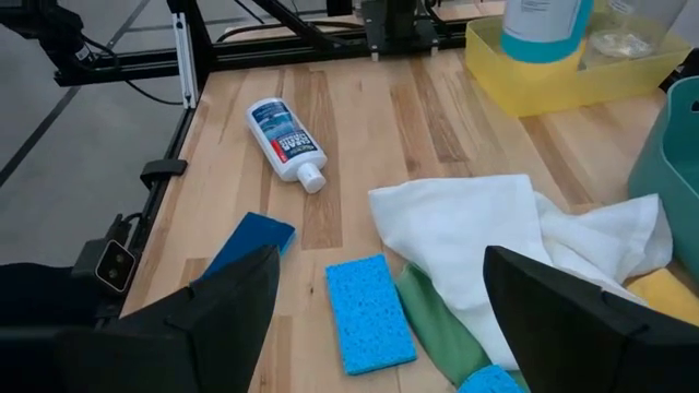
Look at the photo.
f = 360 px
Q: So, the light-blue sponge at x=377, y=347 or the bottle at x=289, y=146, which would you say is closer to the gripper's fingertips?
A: light-blue sponge
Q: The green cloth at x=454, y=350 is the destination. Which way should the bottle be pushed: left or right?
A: right
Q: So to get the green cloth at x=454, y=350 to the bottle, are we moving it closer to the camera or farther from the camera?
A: farther
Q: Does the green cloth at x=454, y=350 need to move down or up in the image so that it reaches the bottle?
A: up
